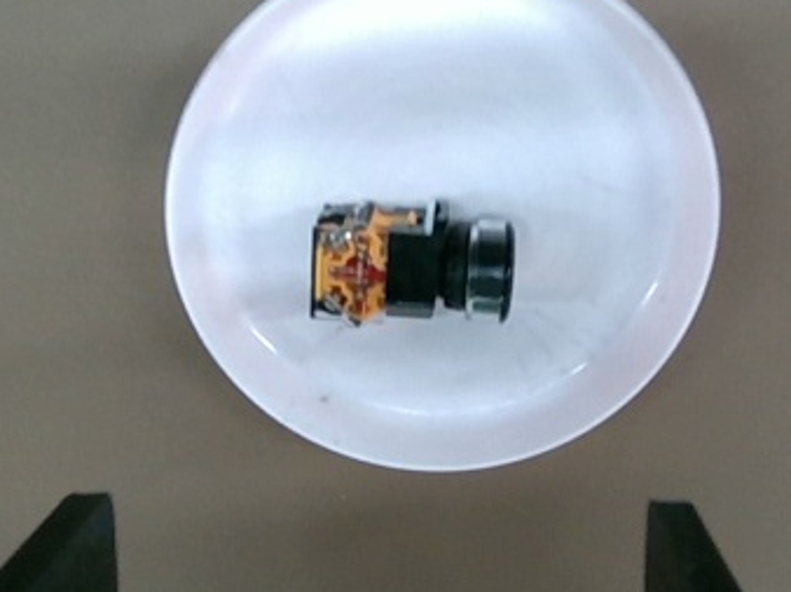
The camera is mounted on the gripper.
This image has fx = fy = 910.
Should the end effector go left or right so it's aligned with the pink plate near (445, 76)? Looks like right.
How far away is the orange switch near (410, 263) from the hand's fingertips? No need to be exact. It measures 14 centimetres.
Give the along-axis distance from the fingertip plane to the pink plate near (445, 76). No need to be exact. 16 centimetres from the fingertips.
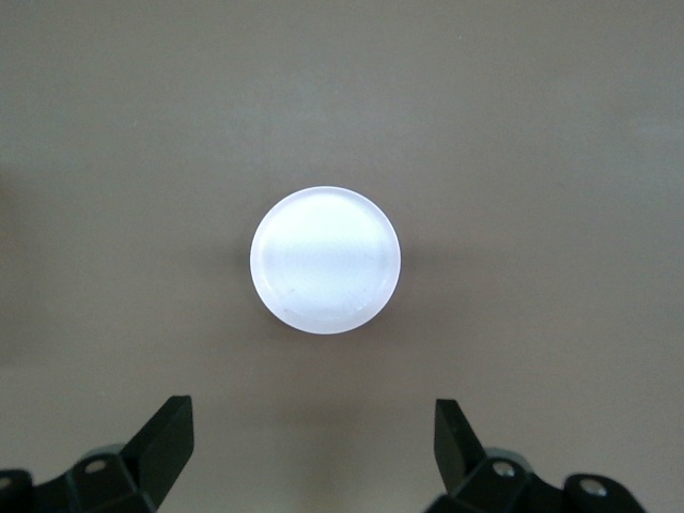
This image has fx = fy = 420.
How far away is the pink plate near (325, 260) from the hand's fingertips? No need to be exact. It measures 37 centimetres.
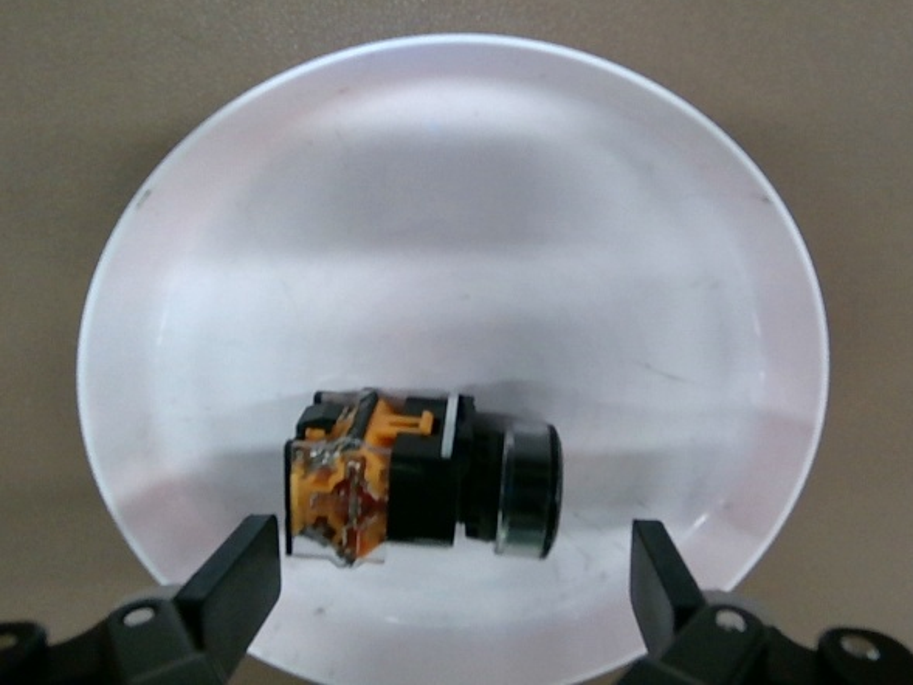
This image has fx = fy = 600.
How far away is the orange switch from the hand's fingertips? No need to be exact. It measures 3 centimetres.
